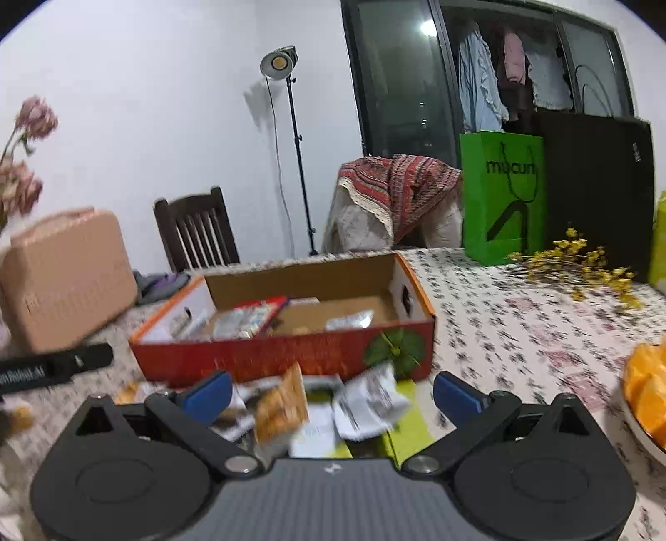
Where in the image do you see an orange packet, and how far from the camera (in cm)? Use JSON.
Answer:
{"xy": [283, 405], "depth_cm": 20.8}

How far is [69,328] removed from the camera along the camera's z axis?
42.3cm

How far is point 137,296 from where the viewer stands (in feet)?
1.969

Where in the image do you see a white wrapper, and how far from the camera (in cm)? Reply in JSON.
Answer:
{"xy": [371, 399], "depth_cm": 23.0}

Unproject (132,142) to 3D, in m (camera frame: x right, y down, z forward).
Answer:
(-0.639, -0.504, 0.735)

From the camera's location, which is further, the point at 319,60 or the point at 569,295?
the point at 319,60

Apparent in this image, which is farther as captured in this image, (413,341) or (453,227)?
(453,227)

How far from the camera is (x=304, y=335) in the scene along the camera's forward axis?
27.2 centimetres

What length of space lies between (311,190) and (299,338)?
1664mm

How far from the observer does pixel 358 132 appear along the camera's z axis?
175.9 centimetres

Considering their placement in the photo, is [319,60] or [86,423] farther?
[319,60]

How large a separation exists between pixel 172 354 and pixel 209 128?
1264 millimetres

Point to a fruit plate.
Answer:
(633,420)

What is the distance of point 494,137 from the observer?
0.465 m

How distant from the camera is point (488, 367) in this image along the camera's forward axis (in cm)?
29.3

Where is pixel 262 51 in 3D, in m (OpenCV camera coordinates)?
(-0.453, -1.569, 1.441)

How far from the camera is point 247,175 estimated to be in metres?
1.546

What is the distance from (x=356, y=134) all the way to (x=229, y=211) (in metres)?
0.977

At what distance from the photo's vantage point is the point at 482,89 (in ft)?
6.133

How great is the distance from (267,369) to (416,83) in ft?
6.892
